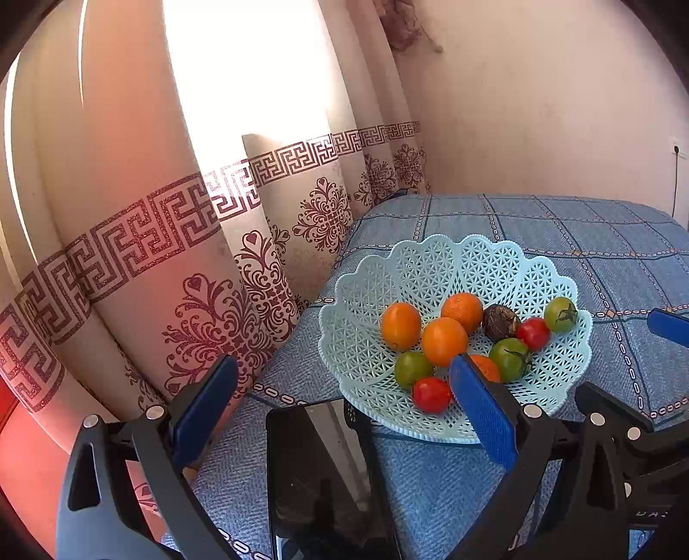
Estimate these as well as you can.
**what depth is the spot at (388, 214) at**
Approximately 482 millimetres.

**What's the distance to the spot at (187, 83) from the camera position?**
Approximately 175 millimetres.

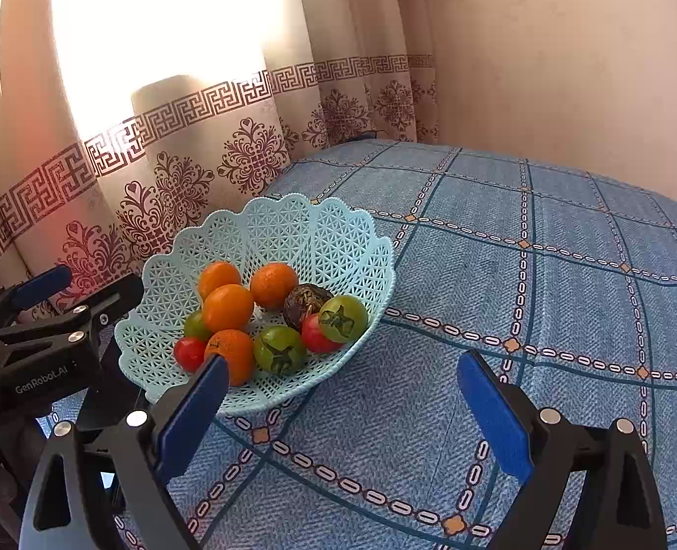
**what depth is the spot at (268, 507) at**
Approximately 130 millimetres.

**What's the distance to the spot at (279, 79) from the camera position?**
Approximately 458 millimetres.

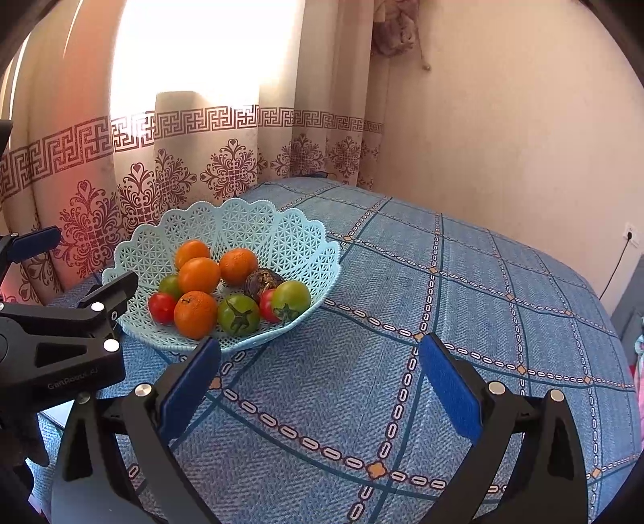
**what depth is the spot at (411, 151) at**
Approximately 994 millimetres.

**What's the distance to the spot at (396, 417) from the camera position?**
Approximately 147 millimetres.

